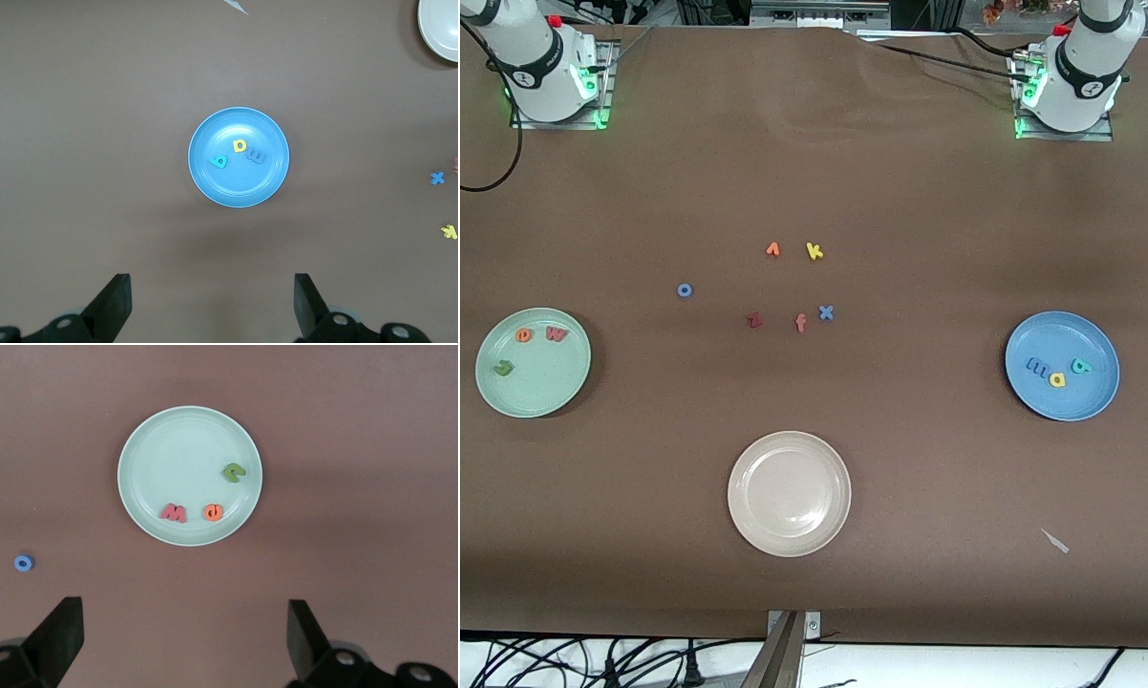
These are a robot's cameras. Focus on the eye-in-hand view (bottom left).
Question: Per the end effector's camera, does it need to go up or down to point at the green plate at x=174, y=456?
Answer: Up.

Question: In gripper-forward terms, how far away is the green plate at x=174, y=456 from the tips in centimeters?
Answer: Approximately 33.5 cm.

